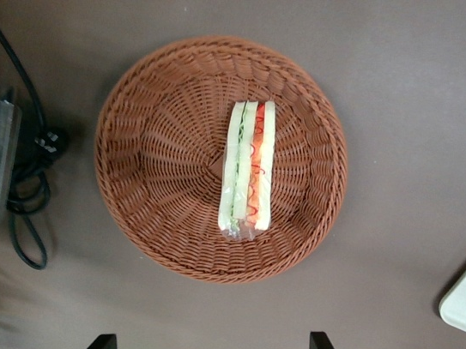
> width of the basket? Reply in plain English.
I'd estimate 11.3 in.
